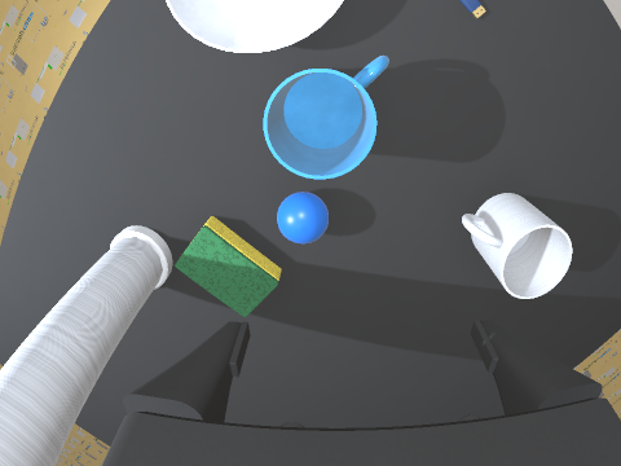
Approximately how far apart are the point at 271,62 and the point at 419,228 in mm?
256

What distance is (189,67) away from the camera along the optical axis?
365 mm

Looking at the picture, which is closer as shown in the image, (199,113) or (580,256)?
(199,113)

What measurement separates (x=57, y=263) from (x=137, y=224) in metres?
0.185

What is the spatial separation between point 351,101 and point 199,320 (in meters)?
0.361

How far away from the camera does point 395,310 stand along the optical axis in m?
0.484

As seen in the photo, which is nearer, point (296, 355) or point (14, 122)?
point (296, 355)

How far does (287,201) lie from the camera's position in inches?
15.20

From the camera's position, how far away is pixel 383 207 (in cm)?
42.3

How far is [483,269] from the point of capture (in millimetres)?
451

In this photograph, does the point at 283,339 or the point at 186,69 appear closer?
the point at 186,69

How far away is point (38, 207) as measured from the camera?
44.8 centimetres

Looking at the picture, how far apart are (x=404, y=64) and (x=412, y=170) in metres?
0.119

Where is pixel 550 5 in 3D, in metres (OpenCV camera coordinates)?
(0.271, -0.263, 0.304)

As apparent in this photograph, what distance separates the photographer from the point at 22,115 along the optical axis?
3.587 feet

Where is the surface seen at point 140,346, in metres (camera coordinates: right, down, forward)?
(-0.280, 0.184, 0.544)

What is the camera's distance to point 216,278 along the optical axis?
43.5cm
